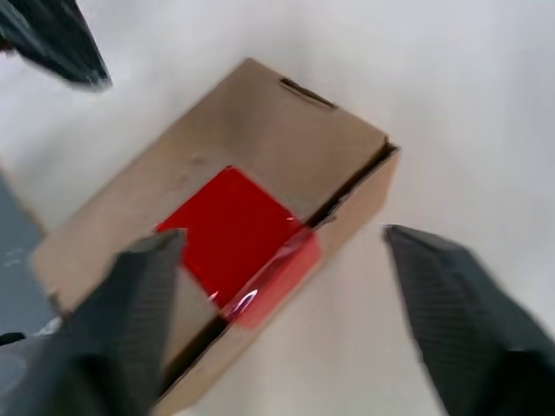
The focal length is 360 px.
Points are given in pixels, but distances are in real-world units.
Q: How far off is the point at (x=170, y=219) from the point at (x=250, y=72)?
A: about 8.1 cm
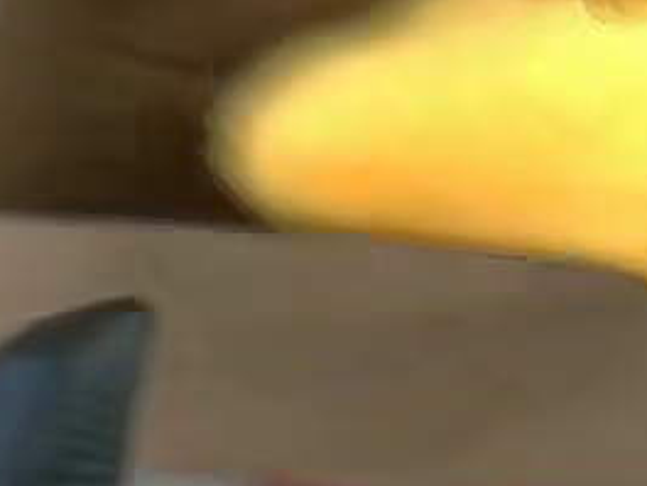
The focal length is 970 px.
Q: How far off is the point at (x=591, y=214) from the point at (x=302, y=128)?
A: about 3.8 cm
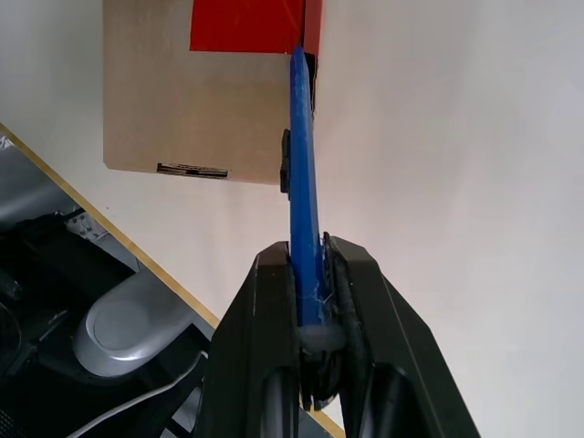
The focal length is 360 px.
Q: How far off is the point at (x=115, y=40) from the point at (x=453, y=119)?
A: about 16.7 cm
